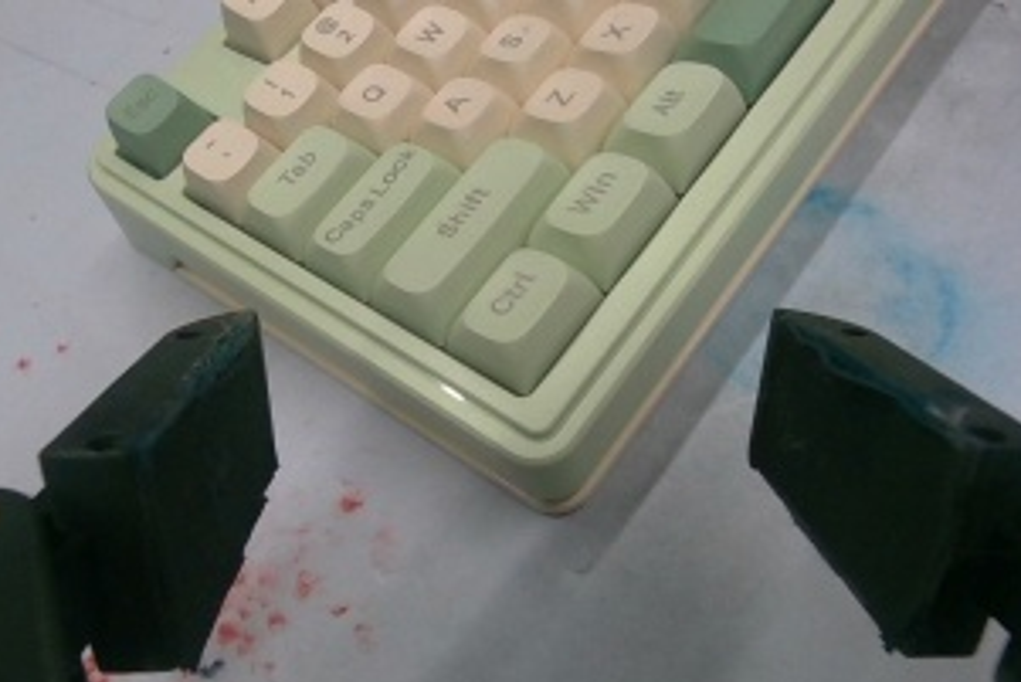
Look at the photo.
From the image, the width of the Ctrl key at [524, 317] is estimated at two centimetres.
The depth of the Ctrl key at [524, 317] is twelve centimetres.
